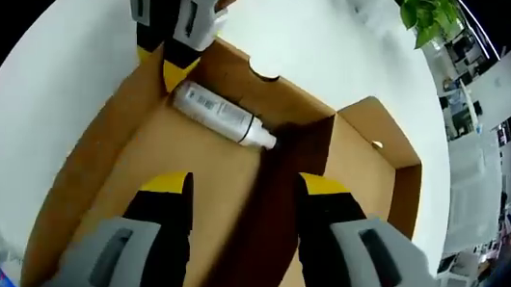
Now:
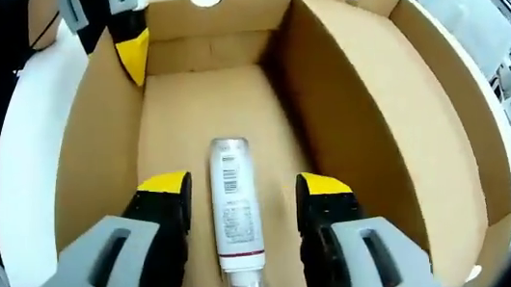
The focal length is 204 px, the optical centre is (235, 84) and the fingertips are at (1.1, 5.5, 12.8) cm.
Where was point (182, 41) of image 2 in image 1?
[225, 76]
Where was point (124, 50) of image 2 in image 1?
[169, 69]
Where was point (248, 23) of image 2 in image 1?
[281, 106]
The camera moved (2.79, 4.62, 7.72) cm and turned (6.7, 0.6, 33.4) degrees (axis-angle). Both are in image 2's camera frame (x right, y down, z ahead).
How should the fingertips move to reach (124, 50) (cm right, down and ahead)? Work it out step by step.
In image 1: (169, 69)
Lens distortion: too large to triangulate
Estimated depth: about 13.9 cm
Right of the camera: about -8.5 cm
Down from the camera: about -2.6 cm
Offset = (right, down, depth) - fingertips = (-8.5, -2.6, 13.9) - (1.1, 5.5, 12.8) = (-9.6, -8.1, 1.1) cm
Between the fingers? no
